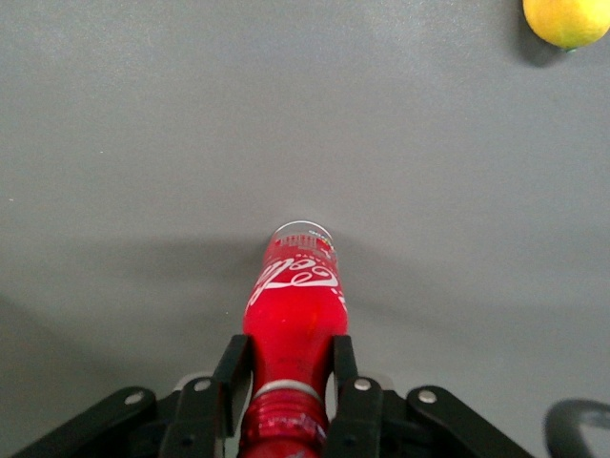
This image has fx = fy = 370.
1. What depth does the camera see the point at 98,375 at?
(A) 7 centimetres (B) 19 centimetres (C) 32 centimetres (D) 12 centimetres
(C) 32 centimetres
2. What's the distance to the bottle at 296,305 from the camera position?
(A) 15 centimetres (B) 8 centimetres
(A) 15 centimetres
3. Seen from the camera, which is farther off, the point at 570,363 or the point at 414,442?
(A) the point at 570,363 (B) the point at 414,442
(A) the point at 570,363
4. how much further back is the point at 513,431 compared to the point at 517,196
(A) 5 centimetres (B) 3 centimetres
(A) 5 centimetres
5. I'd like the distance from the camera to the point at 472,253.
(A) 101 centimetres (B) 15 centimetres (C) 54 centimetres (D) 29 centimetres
(D) 29 centimetres
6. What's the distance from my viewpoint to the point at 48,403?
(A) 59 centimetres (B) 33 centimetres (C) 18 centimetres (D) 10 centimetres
(B) 33 centimetres
